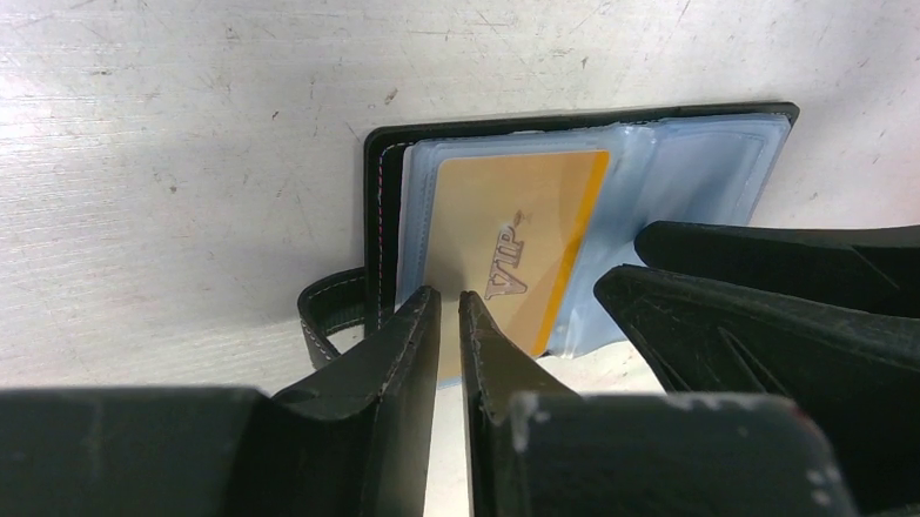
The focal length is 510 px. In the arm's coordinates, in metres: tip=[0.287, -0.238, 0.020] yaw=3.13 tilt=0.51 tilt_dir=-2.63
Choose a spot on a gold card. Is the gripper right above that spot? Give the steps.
Gold card: at (514, 200)
Spot straight below the gripper: (430, 273)
Error right in the picture ≈ 0.024 m
Error up in the picture ≈ 0.025 m
Picture right, in the arm's axes = (cos(yaw), sin(yaw)) = (cos(3.13), sin(3.13)) = (-1.000, 0.012)
Picture up, in the arm's axes = (-sin(yaw), cos(yaw)) = (-0.012, -1.000)
Move = error right × picture right + error up × picture up = 0.024 × (-1.000, 0.012) + 0.025 × (-0.012, -1.000) = (-0.024, -0.025) m
Goal = tip + move = (0.287, -0.238) + (-0.024, -0.025) = (0.263, -0.263) m
Distance to move = √((-0.024)² + (-0.025)²) = 0.035 m
Lined up (within 0.02 m)? 0.035 ≥ 0.02, so no
